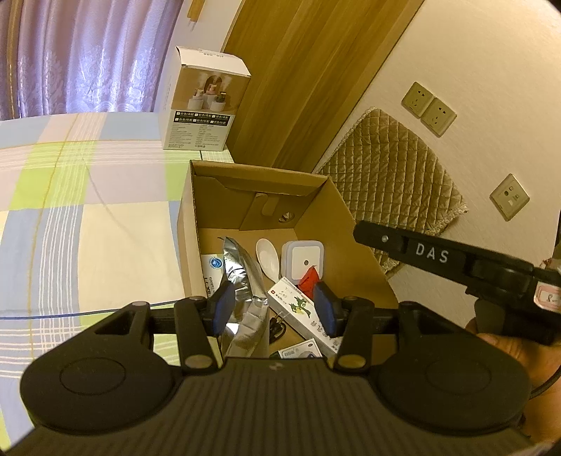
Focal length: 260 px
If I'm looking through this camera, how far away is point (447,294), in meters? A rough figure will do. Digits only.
0.62
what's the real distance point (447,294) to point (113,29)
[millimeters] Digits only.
1720
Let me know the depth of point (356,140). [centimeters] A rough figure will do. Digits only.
76
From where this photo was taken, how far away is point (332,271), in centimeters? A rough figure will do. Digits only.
39
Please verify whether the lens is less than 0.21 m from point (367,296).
no
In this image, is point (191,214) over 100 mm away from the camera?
yes
